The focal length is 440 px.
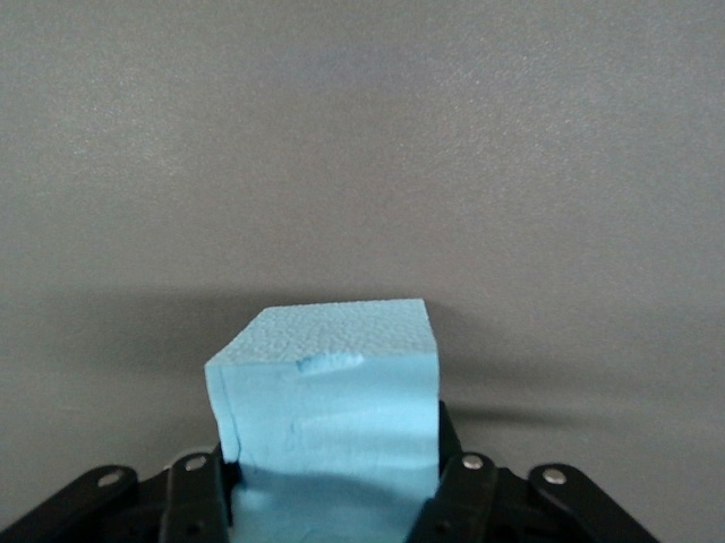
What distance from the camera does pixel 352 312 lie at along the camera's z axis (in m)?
0.15

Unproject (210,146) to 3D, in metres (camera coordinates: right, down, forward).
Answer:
(-0.060, -0.049, 0.168)

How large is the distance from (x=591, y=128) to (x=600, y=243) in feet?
0.14

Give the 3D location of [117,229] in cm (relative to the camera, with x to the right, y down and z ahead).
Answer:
(-9.9, -1.8, 17.4)

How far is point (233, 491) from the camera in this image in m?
0.12

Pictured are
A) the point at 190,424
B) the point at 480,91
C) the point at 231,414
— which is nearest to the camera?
the point at 231,414

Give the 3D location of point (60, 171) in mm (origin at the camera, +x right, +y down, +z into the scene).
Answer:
(-121, -41, 173)

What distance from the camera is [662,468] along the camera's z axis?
0.17m

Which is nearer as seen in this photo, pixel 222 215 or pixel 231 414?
pixel 231 414

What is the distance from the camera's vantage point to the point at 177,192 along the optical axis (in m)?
0.17

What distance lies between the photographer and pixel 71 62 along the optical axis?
0.17 metres

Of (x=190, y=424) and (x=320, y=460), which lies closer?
(x=320, y=460)

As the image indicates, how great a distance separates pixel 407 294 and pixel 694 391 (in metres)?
0.12

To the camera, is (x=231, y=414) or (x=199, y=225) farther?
(x=199, y=225)

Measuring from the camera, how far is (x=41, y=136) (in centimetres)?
17.2

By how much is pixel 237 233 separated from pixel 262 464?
90mm

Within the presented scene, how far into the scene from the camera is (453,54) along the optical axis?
0.16 metres

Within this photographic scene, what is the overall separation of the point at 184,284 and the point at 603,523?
15.5 centimetres

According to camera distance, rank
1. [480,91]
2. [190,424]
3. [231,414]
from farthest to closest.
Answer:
[190,424] > [480,91] > [231,414]

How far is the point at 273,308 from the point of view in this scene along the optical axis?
16.4 cm

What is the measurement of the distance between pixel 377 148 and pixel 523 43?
6.4 centimetres

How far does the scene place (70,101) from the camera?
169 millimetres

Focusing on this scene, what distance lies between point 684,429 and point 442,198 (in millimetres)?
130
